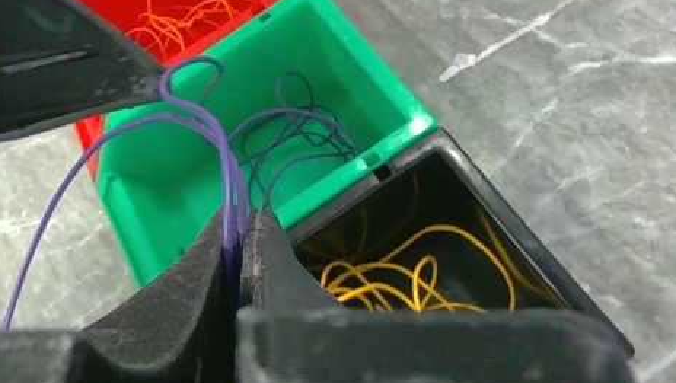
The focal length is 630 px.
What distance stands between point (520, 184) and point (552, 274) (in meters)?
0.109

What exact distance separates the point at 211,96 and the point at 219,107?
11 mm

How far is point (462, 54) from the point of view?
40.2 cm

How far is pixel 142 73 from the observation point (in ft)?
0.783

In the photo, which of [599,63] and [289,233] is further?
[599,63]

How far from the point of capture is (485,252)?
0.320 m

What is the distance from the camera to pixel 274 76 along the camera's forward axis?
381 millimetres

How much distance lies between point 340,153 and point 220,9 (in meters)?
0.148

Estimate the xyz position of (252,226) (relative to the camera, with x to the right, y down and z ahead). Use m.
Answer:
(-0.017, 0.007, 0.126)

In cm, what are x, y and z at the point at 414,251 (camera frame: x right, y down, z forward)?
(3.9, 3.1, 34.6)

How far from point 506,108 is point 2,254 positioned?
348 millimetres

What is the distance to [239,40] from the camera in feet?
1.130

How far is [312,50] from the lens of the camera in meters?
0.380

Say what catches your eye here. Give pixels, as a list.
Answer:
- dark blue cable (222, 140)

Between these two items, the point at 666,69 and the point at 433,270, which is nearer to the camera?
the point at 433,270

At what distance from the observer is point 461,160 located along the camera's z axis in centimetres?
28.6

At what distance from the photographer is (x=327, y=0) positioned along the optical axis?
0.342 meters

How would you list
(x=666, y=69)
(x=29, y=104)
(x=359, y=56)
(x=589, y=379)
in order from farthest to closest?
(x=666, y=69) > (x=359, y=56) > (x=29, y=104) > (x=589, y=379)
